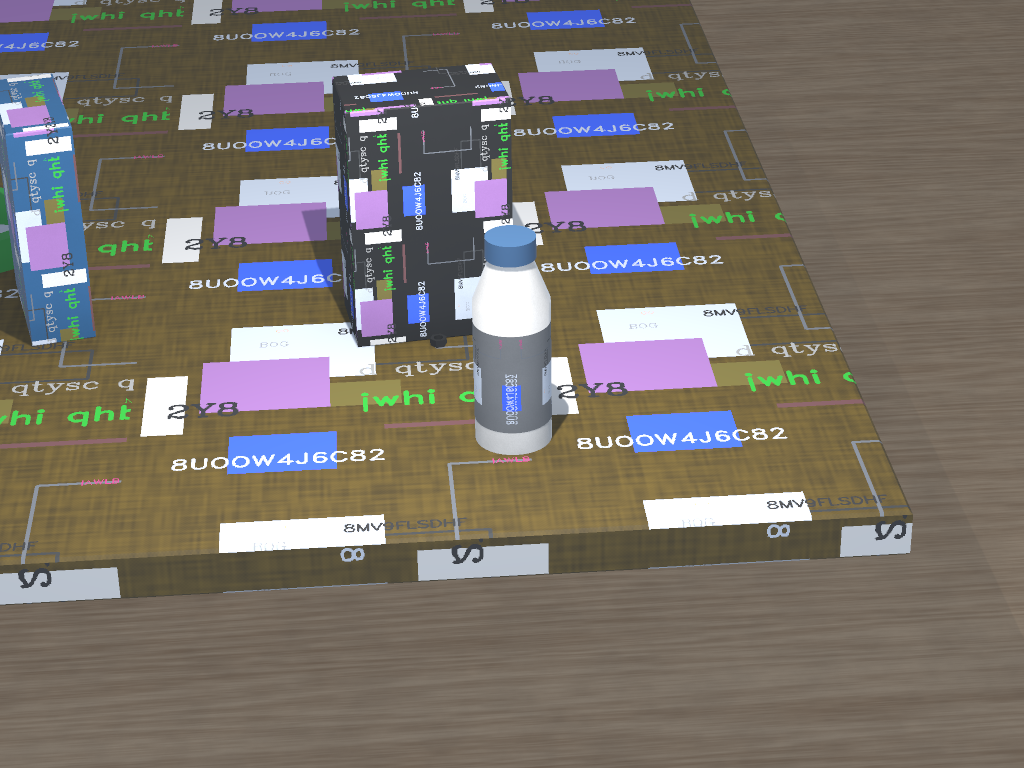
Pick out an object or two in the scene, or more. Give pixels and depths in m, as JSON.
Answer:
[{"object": "bottle", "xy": [512, 346], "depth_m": 1.347}]

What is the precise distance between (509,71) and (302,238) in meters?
0.35

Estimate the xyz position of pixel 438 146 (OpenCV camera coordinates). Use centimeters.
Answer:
(-4.6, -14.8, 144.9)

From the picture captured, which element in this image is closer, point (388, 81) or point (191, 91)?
point (388, 81)

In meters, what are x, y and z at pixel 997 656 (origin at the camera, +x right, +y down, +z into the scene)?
(0.557, 0.313, 2.661)

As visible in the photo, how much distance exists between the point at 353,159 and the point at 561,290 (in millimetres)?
201

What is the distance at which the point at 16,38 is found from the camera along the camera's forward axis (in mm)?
2018

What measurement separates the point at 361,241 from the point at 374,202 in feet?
0.09

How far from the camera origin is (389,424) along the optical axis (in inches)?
55.77

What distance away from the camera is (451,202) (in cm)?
146.9

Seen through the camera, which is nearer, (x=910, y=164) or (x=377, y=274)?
(x=377, y=274)

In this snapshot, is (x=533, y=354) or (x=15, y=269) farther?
(x=15, y=269)

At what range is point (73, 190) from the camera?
147.1 cm

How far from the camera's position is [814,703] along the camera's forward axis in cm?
258.9

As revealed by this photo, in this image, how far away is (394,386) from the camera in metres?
1.46

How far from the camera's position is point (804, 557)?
1.33m

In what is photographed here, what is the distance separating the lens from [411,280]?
4.887 feet

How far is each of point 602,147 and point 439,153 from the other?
0.36m
